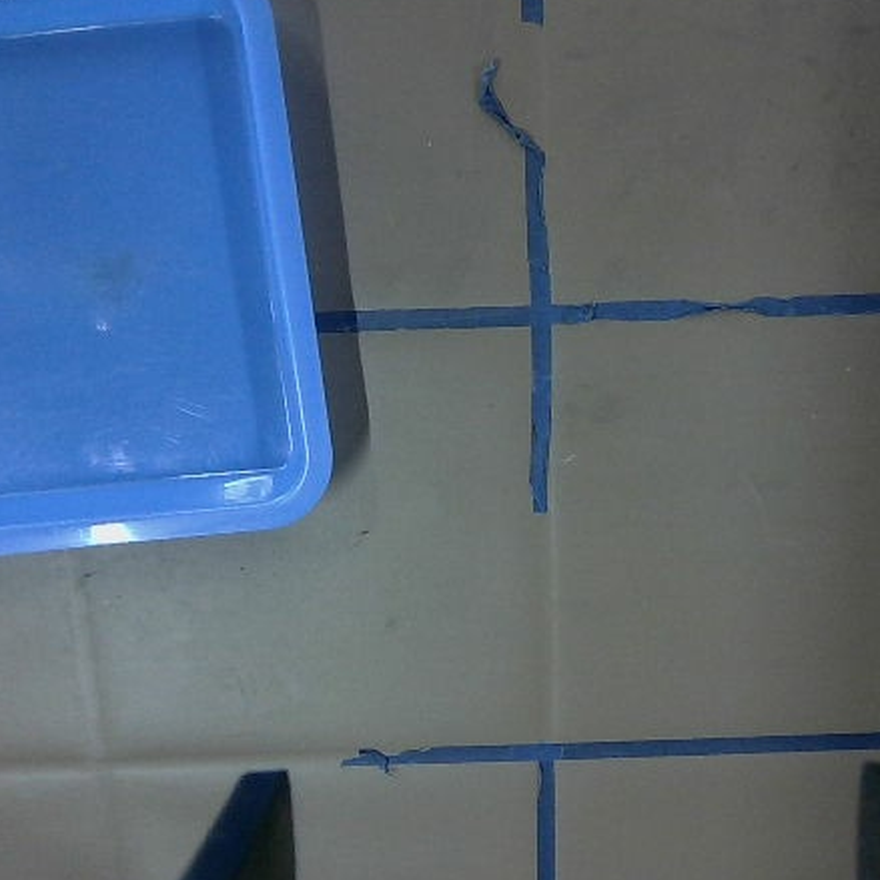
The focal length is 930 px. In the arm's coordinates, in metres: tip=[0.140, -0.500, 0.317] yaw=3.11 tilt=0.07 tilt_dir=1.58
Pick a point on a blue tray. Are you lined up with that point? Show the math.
Blue tray: pixel (89, 355)
Where the gripper would land: (524, 465)
Error right in the picture ~ -0.216 m
Error up in the picture ~ 0.060 m
Picture right, in the arm's axes = (cos(yaw), sin(yaw)) = (cos(3.11), sin(3.11)) = (-1.000, 0.032)
Picture up, in the arm's axes = (-sin(yaw), cos(yaw)) = (-0.032, -1.000)
Move = error right * picture right + error up * picture up = -0.216 * (-1.000, 0.032) + 0.060 * (-0.032, -1.000) = (0.214, -0.067) m
Goal = tip + move = (0.140, -0.500) + (0.214, -0.067) = (0.354, -0.567) m
Length of the move = sqrt(0.214**2 + (-0.067)**2) = 0.224 m
Lined up (within 0.02 m)? 0.224 >= 0.02, so no
